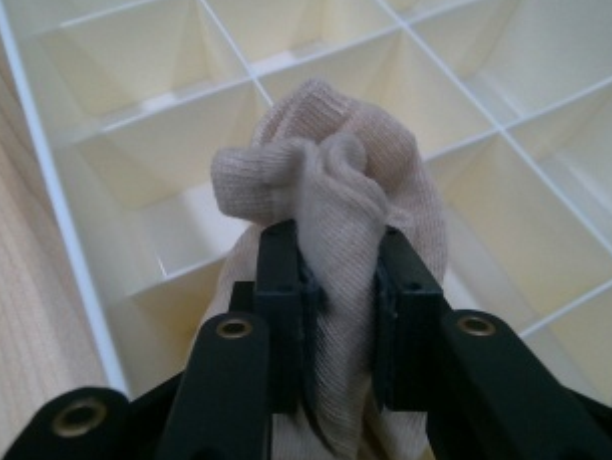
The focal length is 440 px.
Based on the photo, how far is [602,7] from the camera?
0.537 feet

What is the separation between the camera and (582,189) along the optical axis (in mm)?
189

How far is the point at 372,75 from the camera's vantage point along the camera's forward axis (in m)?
0.18

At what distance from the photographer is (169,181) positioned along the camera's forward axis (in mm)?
172

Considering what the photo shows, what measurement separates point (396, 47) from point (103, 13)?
0.11 meters

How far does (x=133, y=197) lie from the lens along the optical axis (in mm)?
169

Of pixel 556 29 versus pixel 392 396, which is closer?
pixel 392 396

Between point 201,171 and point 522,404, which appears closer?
point 522,404

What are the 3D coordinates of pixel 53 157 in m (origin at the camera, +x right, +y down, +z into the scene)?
(-0.058, -0.017, 0.098)

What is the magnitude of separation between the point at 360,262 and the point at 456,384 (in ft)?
0.09

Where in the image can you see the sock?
(322, 177)

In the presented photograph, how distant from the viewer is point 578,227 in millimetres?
135

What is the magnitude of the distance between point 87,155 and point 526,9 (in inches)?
7.35

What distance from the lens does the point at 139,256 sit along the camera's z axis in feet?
0.55

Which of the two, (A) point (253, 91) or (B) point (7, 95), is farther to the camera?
(B) point (7, 95)

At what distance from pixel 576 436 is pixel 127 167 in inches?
5.83

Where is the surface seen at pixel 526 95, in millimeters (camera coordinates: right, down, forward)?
(101, -62, 203)

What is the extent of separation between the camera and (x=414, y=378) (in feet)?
0.25
